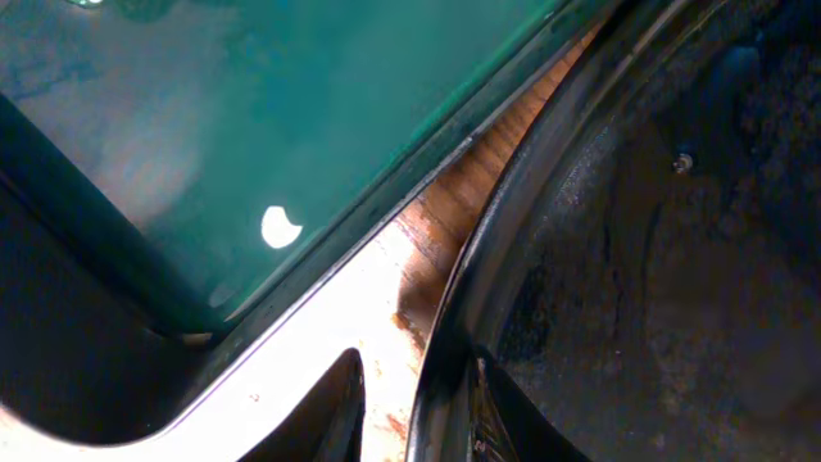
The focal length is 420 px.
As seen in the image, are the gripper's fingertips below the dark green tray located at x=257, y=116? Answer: Yes.
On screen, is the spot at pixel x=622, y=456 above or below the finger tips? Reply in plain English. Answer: The spot at pixel x=622, y=456 appears below the finger tips in the photo.
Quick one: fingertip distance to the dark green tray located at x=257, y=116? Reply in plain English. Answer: The distance separating the dark green tray located at x=257, y=116 from the fingertips is 7 cm.
